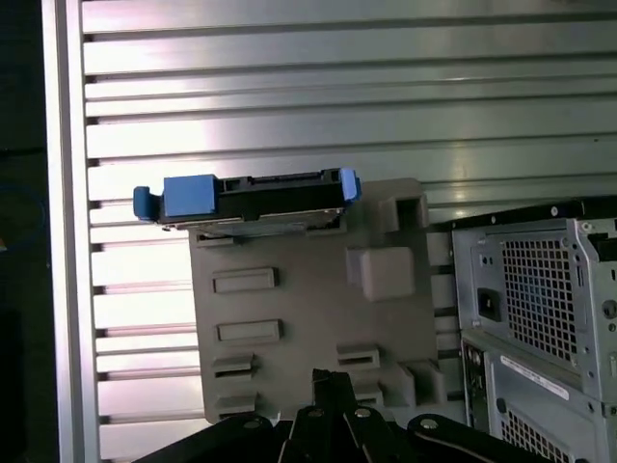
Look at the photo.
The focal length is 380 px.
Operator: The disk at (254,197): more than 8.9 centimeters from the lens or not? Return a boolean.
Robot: True
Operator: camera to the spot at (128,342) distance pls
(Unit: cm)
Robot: 35.0 centimeters.
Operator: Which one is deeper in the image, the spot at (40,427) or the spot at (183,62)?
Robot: The spot at (40,427).
